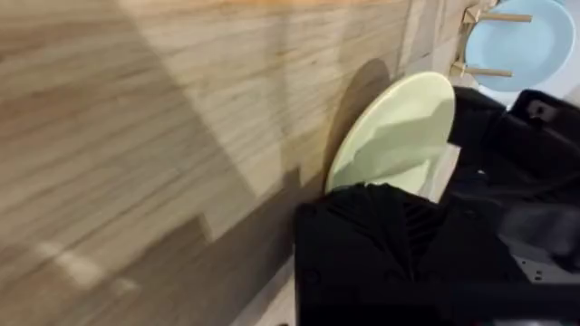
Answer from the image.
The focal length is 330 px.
What's the camera depth reading for the dish rack at (494, 18)?
41.0 cm
What's the camera depth reading for the pale cream-yellow plate at (400, 127)?
19.3 cm
What's the camera depth reading for the light blue plate at (535, 45)?
40.8 cm
What's the camera depth reading for pixel (202, 127)?
9.6 cm
What's the camera depth reading for pixel (281, 234)?
15.8 cm
What's the camera depth reading for pixel (92, 122)?
7.0 cm
